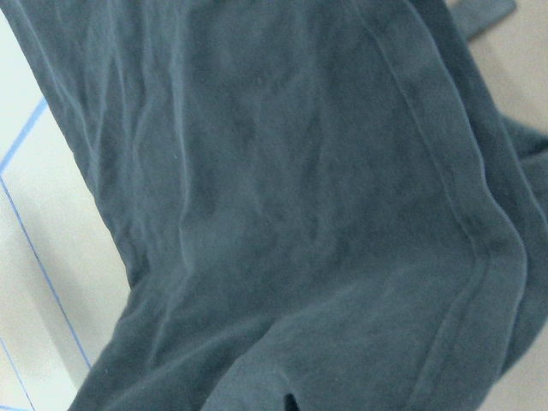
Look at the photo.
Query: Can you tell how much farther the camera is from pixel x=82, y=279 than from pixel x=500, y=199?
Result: approximately 28.1 cm
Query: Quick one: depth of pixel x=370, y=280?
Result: approximately 21.6 cm
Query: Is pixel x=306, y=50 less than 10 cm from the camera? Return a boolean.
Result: false
